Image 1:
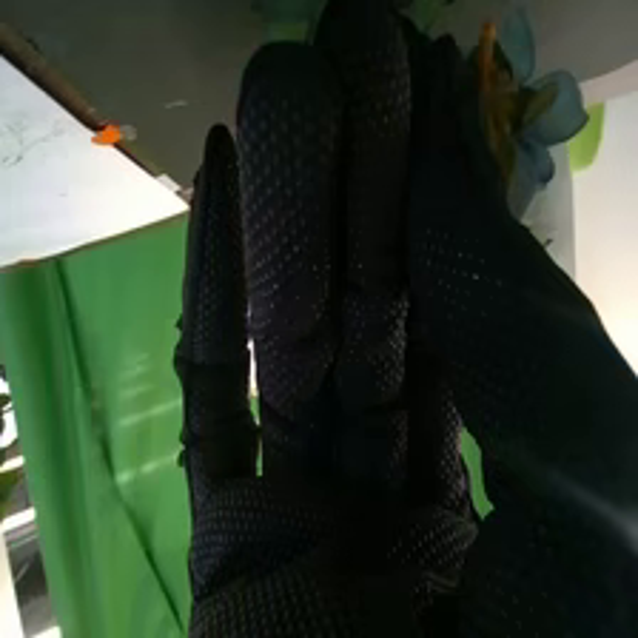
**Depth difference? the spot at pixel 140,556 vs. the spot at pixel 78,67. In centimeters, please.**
107.8 cm.

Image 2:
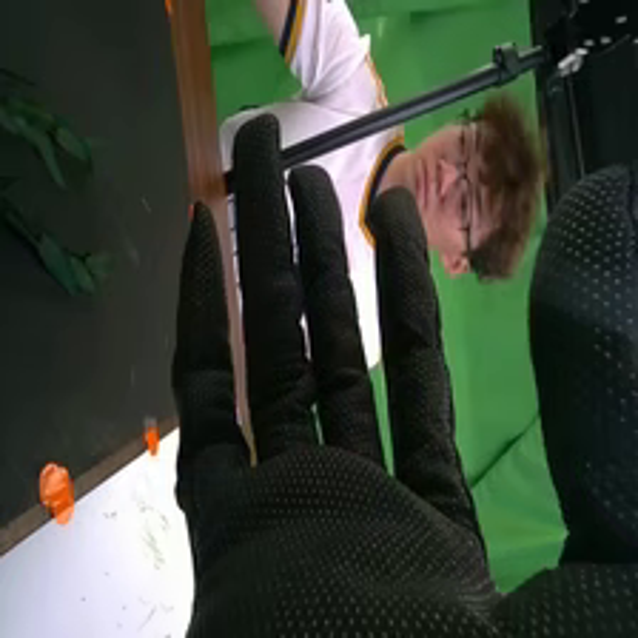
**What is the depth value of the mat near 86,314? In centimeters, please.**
20.4 cm.

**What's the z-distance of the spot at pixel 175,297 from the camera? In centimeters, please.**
31.4 cm.

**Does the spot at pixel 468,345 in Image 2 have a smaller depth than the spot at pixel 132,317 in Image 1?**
No.

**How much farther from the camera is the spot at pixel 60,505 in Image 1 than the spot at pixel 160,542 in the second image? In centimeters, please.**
84.8 cm.

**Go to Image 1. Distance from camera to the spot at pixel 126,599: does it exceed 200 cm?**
No.

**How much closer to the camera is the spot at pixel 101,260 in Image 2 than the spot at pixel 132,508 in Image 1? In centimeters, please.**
94.4 cm.

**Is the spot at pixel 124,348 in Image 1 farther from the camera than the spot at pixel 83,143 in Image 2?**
Yes.

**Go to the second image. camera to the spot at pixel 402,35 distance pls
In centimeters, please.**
113.4 cm.

